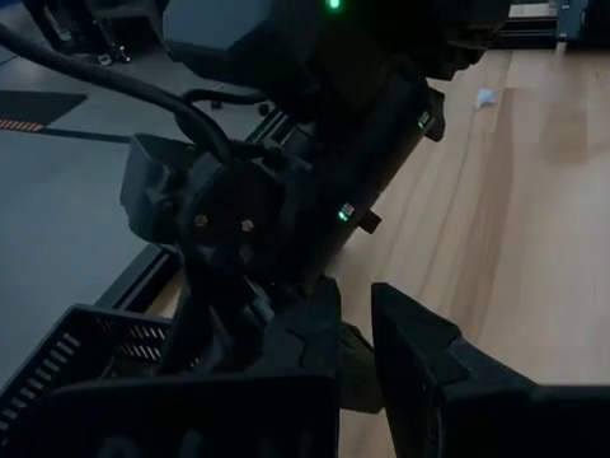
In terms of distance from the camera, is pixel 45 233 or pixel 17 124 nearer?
pixel 45 233

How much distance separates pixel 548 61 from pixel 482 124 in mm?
176

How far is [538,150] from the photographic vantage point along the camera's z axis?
15.94 inches

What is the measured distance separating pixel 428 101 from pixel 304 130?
62 mm

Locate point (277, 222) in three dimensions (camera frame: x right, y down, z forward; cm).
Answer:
(-1.1, -0.3, 18.1)

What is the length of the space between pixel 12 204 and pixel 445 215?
8.263ft

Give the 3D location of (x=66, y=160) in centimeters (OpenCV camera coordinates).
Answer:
(-138.0, -39.5, 250.3)

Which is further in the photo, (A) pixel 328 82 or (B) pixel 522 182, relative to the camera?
(B) pixel 522 182

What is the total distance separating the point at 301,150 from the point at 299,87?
37mm

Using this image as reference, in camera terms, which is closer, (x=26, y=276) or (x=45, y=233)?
(x=26, y=276)

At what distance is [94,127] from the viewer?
2.756 m

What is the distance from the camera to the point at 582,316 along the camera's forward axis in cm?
27.0

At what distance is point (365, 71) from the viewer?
159 mm

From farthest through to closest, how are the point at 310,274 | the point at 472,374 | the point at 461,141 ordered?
1. the point at 461,141
2. the point at 310,274
3. the point at 472,374

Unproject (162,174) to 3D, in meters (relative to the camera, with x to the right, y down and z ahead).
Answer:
(-0.052, -0.020, 0.155)

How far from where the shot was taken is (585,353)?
0.252m

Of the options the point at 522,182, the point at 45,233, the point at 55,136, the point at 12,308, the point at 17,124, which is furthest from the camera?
the point at 17,124

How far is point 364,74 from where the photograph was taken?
0.159 metres

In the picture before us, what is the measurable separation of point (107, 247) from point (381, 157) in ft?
6.116

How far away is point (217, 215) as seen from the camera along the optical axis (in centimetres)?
16.1

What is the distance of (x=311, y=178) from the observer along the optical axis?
0.181m

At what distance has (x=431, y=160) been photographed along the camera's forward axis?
1.412 feet

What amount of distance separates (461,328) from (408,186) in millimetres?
169
